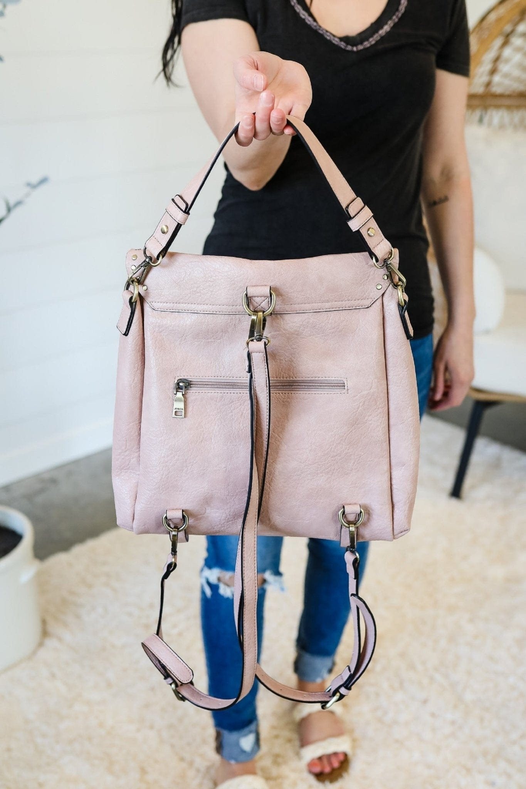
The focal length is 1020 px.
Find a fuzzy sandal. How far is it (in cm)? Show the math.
Pixel: (323, 746)
Endpoints: (301, 704), (339, 777)
Apparent span = sqrt((339 - 301)^2 + (777 - 704)^2) = 82 px
Physical span: about 14.6 cm
Distance = focal length * physical span / apparent span = 1020 * 14.6 / 82 = 181.6 cm
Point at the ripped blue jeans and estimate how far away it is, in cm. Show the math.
Pixel: (311, 618)
Endpoints: (217, 748), (431, 338)
Apparent span = sqrt((431 - 217)^2 + (748 - 338)^2) = 462 px
Physical span: about 76.2 cm
Distance = focal length * physical span / apparent span = 1020 * 76.2 / 462 = 168.2 cm
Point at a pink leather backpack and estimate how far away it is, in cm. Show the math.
Pixel: (264, 410)
Endpoints: (245, 694), (293, 121)
Apparent span = sqrt((293 - 245)^2 + (694 - 121)^2) = 575 px
Physical span: about 72.9 cm
Distance = focal length * physical span / apparent span = 1020 * 72.9 / 575 = 129.3 cm
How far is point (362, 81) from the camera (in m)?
1.40
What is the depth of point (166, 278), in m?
1.26
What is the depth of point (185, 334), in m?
1.27
